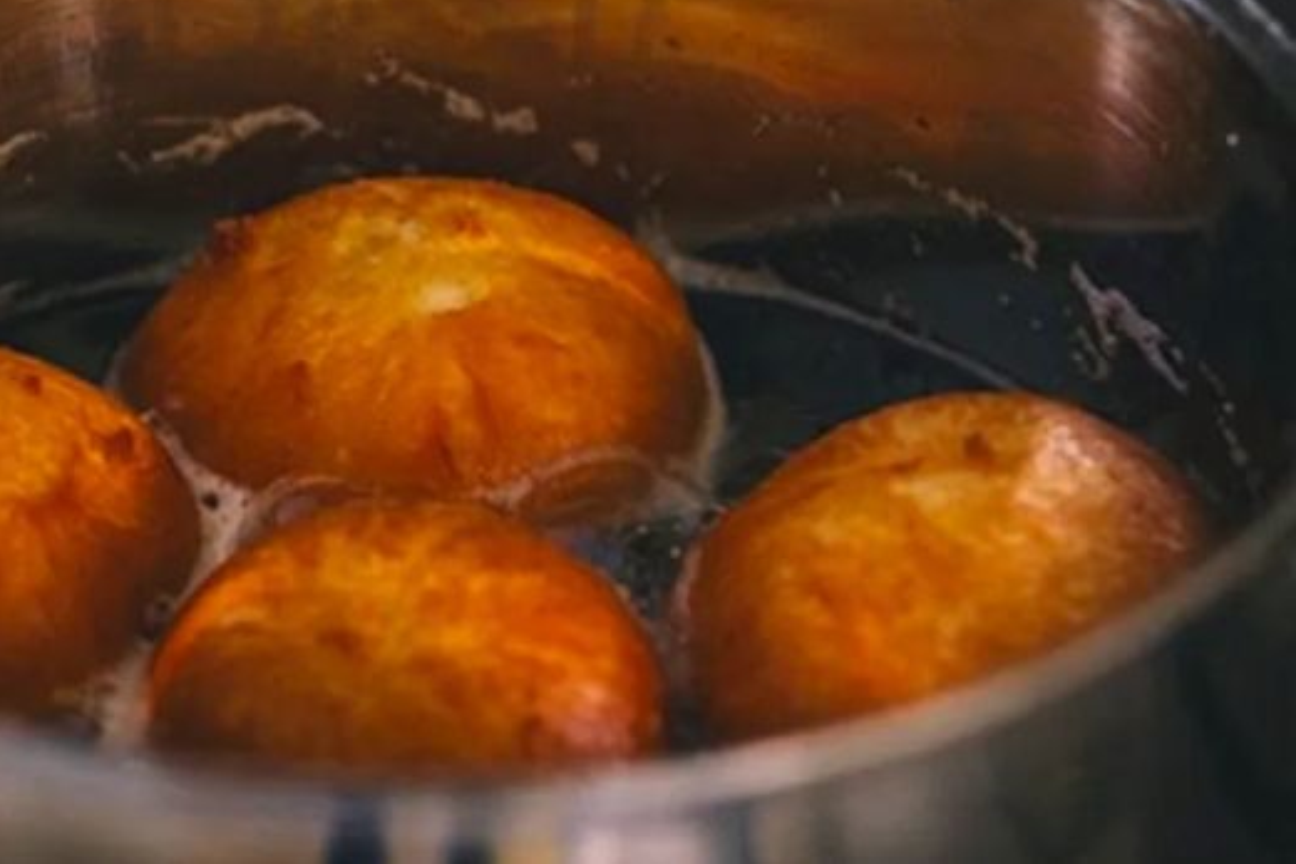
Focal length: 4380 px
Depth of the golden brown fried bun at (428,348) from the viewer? 560 mm
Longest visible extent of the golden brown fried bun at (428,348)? 73 mm
